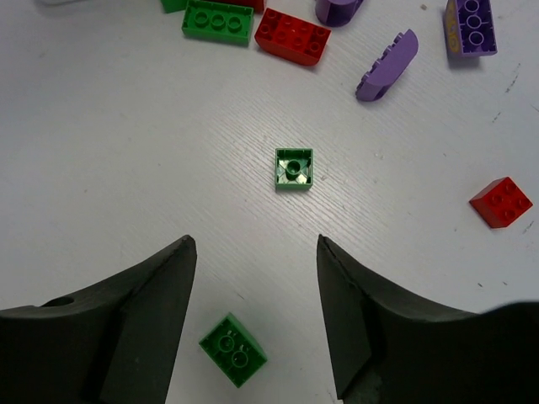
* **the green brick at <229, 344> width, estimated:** 4.6 cm
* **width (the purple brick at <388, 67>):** 2.4 cm
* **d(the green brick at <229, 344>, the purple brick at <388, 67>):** 26.6 cm
